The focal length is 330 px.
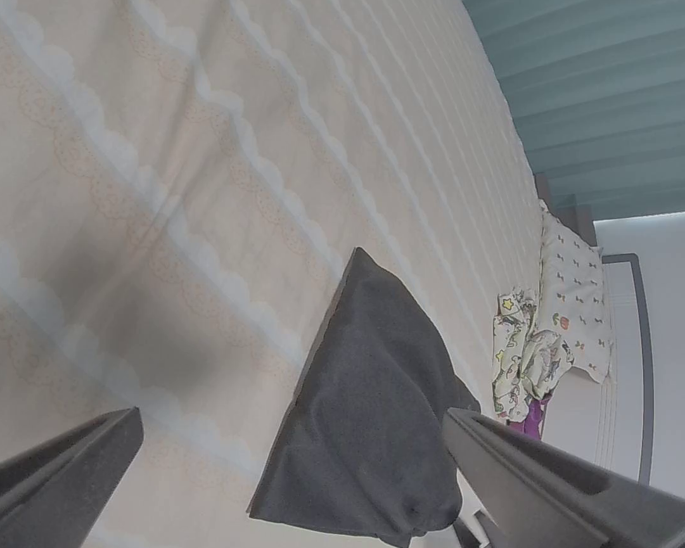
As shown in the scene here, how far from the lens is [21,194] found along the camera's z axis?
9.6 centimetres

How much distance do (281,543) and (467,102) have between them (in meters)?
0.778

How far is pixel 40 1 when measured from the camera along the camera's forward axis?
0.088 metres

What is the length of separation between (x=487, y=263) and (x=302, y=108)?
490 mm

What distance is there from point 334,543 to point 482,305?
0.442m

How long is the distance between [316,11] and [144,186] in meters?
0.255

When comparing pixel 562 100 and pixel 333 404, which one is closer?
pixel 333 404

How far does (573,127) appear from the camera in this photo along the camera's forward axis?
4.453 ft

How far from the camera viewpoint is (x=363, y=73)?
0.313m

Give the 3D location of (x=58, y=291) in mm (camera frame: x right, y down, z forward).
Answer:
(-120, 9, 109)

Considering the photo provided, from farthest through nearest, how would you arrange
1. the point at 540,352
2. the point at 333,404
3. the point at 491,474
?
the point at 540,352 → the point at 333,404 → the point at 491,474

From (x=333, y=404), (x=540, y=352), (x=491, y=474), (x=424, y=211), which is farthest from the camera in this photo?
(x=540, y=352)

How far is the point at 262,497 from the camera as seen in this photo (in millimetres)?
180

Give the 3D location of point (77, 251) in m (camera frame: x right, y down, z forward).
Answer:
(-0.116, -0.009, 0.116)

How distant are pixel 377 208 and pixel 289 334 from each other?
15.5 cm

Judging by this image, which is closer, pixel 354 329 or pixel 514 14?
pixel 354 329

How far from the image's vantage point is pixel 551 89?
1.265 m

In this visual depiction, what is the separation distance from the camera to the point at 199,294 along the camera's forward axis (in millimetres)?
166

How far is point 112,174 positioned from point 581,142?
1.922 meters

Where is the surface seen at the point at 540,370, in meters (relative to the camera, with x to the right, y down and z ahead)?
(0.426, 0.205, 0.649)

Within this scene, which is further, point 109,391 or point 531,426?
point 531,426

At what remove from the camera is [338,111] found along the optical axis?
27.3cm

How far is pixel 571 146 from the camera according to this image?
1441 millimetres
